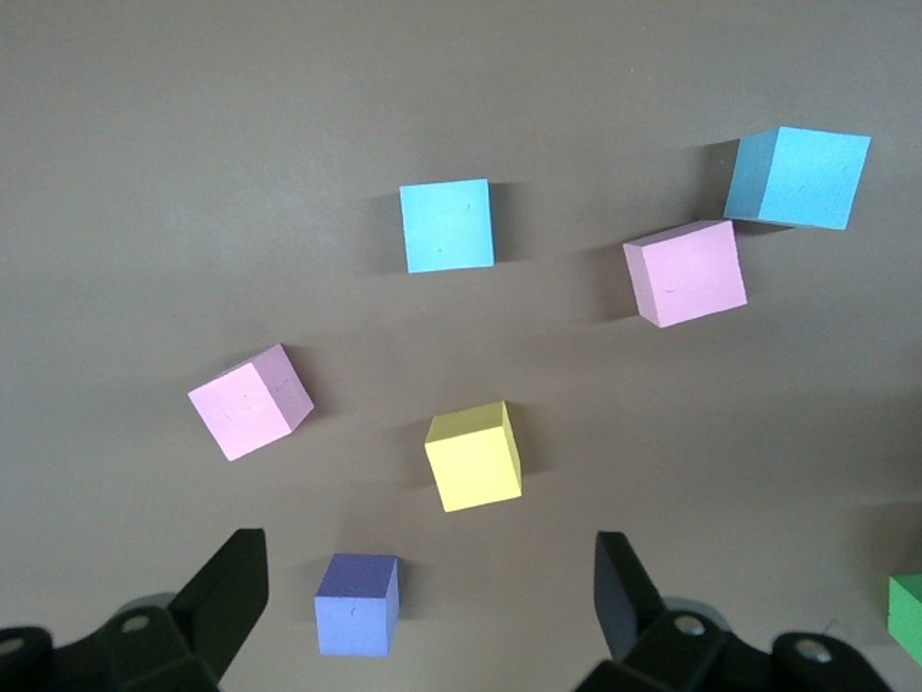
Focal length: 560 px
Measure the width of the light blue block at pixel [447, 215] from the image.
A: 0.015m
B: 0.038m
C: 0.061m
D: 0.024m
Answer:
C
What's the camera depth reading for the light blue block at pixel [447, 215]?
A: 0.674m
B: 0.385m
Answer:
B
Can you measure the light blue block at pixel [447, 215] to the pink block at pixel [254, 404]?
A: 0.419m
B: 0.854m
C: 0.205m
Answer:
C
Can you estimate how wide the yellow cube actually is?
A: 0.065m
B: 0.030m
C: 0.044m
Answer:
A
